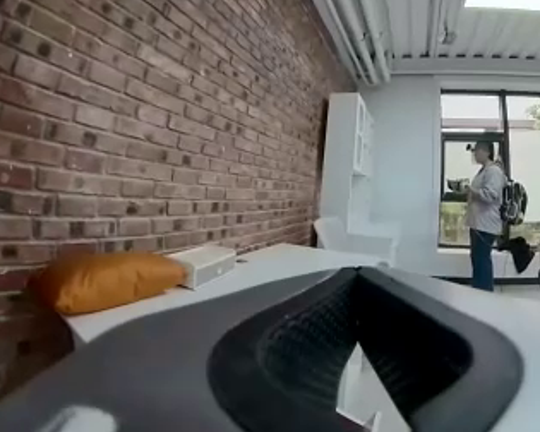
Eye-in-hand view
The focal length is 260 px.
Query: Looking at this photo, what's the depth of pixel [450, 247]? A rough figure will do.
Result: 2.9 meters.
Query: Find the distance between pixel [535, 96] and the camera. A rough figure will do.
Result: 2.1 meters.
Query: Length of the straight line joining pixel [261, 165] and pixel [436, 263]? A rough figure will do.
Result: 2.7 meters.
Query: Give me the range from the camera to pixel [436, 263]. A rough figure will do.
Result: 2.9 meters.
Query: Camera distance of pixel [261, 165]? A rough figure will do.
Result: 1.4 meters.
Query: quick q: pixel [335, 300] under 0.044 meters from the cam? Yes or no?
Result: No.
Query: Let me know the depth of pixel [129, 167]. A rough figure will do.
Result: 0.8 meters.
